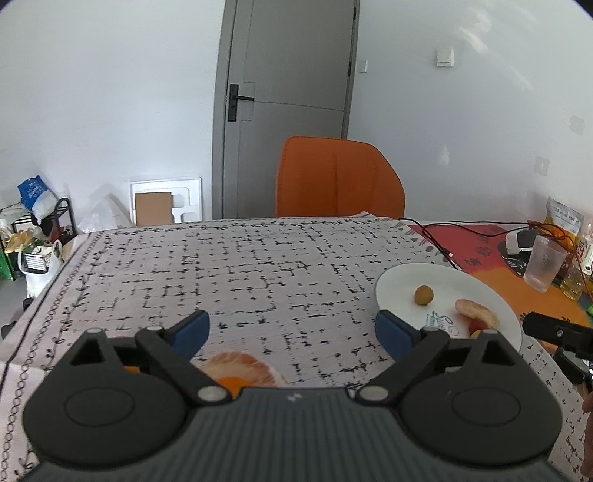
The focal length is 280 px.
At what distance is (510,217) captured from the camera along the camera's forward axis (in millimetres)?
733

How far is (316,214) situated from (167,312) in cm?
60.8

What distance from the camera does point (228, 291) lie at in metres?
0.34

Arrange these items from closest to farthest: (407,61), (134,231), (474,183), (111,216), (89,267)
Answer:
(89,267) → (134,231) → (474,183) → (407,61) → (111,216)

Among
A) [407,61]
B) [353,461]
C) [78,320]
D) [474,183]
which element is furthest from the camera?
[407,61]

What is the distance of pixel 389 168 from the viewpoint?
35.48 inches

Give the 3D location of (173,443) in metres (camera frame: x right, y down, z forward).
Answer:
(-0.024, 0.039, 0.041)

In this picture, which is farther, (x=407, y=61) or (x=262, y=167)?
(x=262, y=167)

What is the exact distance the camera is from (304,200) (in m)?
0.78

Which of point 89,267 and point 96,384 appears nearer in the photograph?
point 96,384

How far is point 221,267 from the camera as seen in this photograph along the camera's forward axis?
388 mm

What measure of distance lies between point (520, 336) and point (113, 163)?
6.263 ft

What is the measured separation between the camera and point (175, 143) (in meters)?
1.46

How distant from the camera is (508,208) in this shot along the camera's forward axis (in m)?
0.74

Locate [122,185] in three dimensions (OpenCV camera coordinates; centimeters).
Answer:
(-108.2, -39.3, 146.0)

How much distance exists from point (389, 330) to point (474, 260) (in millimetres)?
523

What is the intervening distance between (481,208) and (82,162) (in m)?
2.12

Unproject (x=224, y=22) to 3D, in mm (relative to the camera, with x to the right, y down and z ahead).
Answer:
(-417, -1338, 1191)

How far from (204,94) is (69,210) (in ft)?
3.79

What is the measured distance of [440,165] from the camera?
103.4 cm

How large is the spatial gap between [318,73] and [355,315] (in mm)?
1698

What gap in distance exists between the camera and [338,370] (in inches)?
9.76

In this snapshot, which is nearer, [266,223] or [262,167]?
[266,223]
